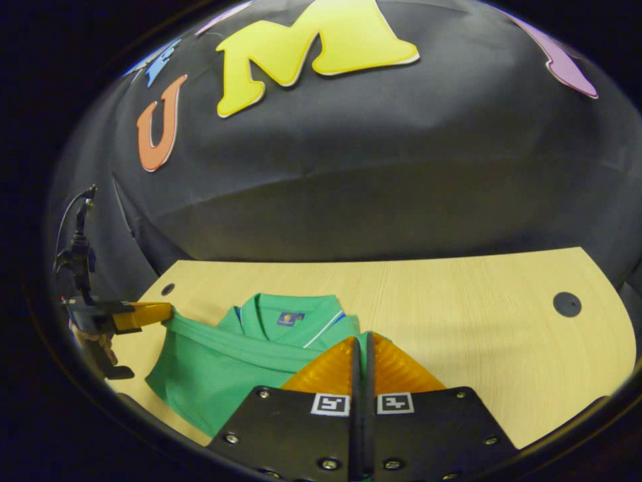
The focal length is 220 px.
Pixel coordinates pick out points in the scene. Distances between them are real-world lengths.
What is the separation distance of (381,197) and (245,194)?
242 millimetres

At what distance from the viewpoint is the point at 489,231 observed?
0.256m

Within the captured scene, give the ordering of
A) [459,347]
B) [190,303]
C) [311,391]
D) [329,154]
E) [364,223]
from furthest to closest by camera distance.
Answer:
[190,303]
[364,223]
[329,154]
[459,347]
[311,391]

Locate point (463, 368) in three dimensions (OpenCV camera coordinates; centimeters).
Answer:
(13.8, 15.2, 14.7)

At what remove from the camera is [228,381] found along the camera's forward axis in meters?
0.205

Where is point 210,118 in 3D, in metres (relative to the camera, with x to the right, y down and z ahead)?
(-0.234, -0.266, 0.311)

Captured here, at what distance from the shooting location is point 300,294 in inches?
13.29

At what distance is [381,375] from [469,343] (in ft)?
0.554

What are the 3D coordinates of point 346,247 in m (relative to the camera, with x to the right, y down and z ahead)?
(0.044, 0.012, 0.367)

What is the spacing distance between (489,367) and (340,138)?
0.366 m

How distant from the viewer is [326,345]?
23.0 cm

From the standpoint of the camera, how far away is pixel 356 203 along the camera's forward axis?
12.24 inches

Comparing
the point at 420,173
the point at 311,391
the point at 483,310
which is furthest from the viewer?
the point at 420,173

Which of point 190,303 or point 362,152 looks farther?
point 190,303

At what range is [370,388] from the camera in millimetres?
71

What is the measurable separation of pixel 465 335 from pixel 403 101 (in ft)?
1.100

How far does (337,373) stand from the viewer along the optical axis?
3.45 inches

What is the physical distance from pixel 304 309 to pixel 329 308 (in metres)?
0.041

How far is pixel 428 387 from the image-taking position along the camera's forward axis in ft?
0.212

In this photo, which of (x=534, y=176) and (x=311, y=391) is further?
(x=534, y=176)

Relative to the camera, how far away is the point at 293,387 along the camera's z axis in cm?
7.6

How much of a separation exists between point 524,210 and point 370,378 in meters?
0.338

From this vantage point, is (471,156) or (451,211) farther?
(451,211)
